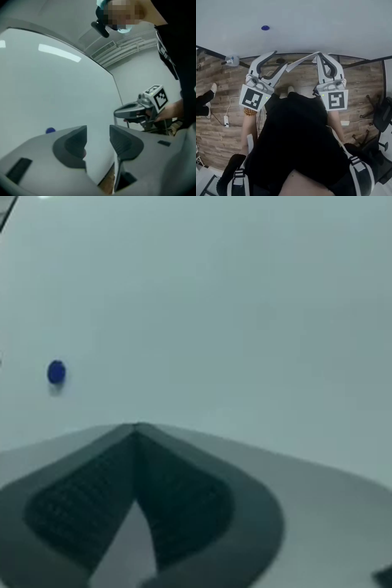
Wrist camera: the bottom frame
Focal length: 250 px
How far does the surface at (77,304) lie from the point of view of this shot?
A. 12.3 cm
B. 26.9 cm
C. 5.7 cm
B
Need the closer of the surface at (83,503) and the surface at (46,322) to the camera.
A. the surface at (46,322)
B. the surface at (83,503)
B
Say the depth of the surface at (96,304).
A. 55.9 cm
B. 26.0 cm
B
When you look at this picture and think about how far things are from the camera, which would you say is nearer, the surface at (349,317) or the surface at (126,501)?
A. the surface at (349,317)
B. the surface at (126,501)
B
